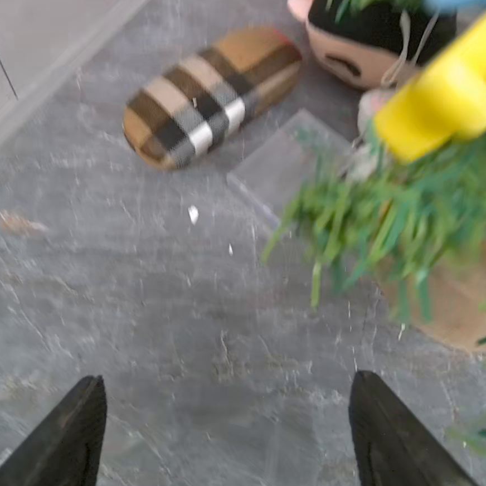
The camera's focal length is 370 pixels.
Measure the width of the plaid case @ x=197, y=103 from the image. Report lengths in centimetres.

6.4 cm

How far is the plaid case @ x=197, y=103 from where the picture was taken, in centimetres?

25.7 cm

